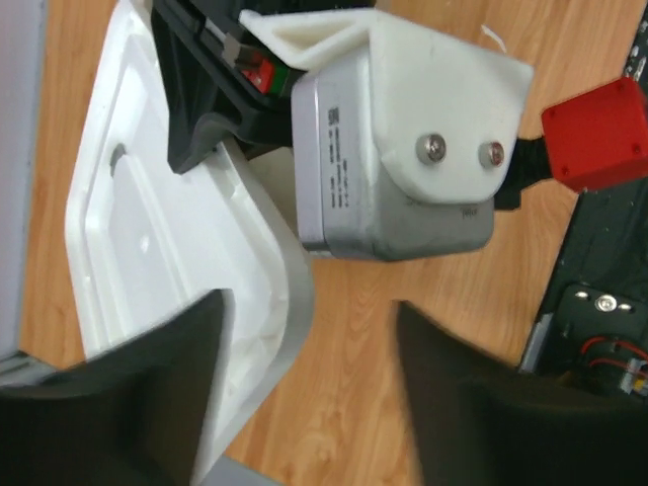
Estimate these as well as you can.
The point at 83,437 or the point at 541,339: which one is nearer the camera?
the point at 83,437

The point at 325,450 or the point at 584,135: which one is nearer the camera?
the point at 584,135

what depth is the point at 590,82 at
approx. 392 millimetres

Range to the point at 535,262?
approx. 424 millimetres

